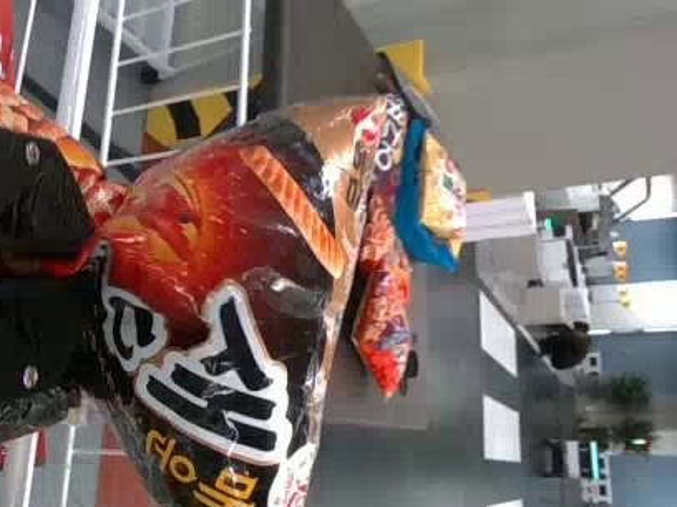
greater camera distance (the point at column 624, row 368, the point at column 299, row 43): The point at column 624, row 368
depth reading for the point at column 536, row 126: 1.68 m
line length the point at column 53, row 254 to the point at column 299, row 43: 0.92 m
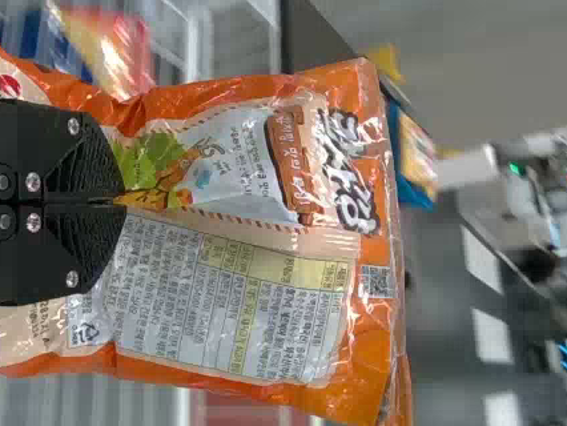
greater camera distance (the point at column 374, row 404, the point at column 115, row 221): The point at column 374, row 404
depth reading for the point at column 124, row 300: 0.19 m
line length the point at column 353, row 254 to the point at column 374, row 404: 0.06 m
